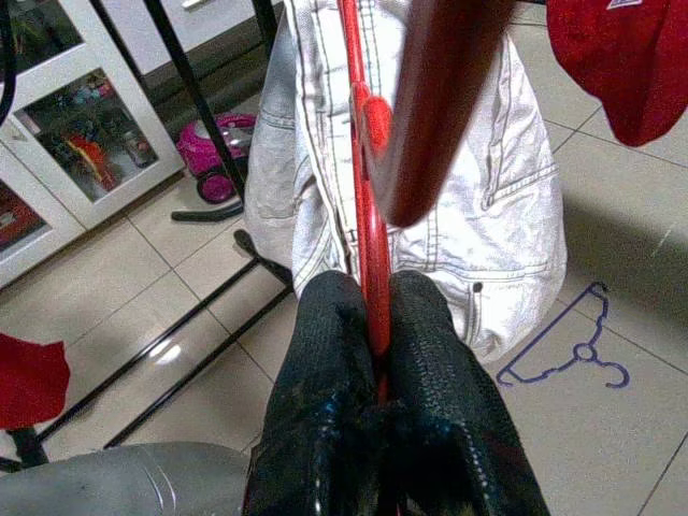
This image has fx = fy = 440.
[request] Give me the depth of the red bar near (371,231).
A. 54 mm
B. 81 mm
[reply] B
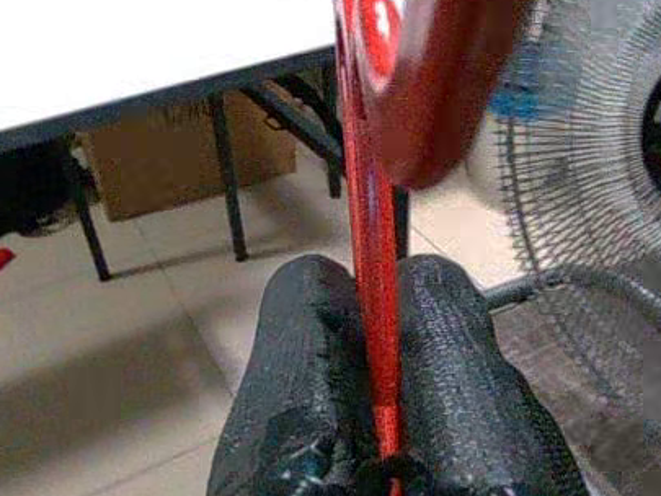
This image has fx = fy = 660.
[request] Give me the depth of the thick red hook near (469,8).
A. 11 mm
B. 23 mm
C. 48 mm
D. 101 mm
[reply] C
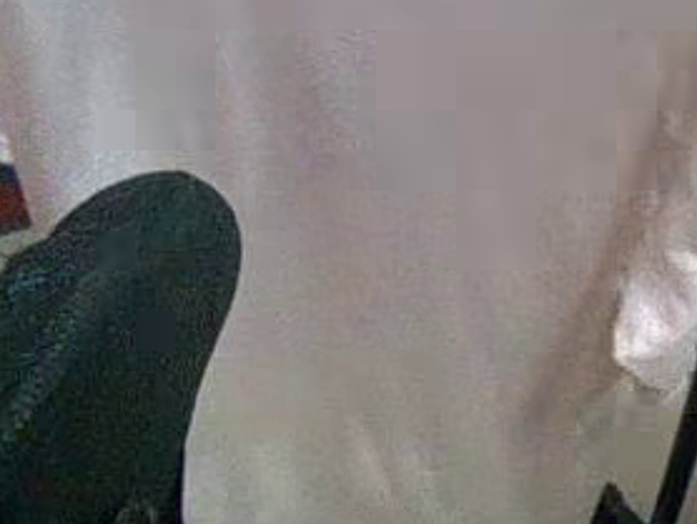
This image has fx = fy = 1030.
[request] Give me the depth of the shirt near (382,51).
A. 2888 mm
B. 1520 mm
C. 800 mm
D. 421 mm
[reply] D
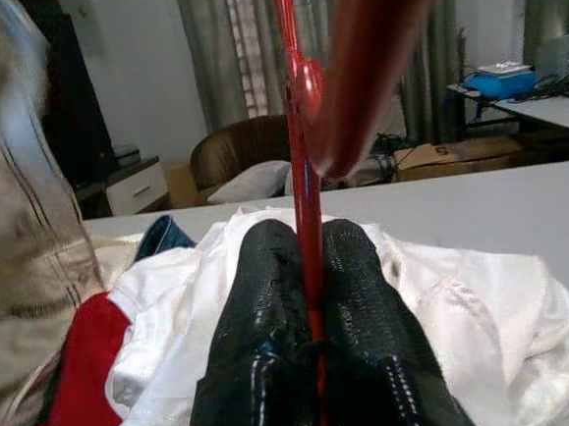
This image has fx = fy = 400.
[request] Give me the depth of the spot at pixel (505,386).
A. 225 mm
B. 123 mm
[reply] A
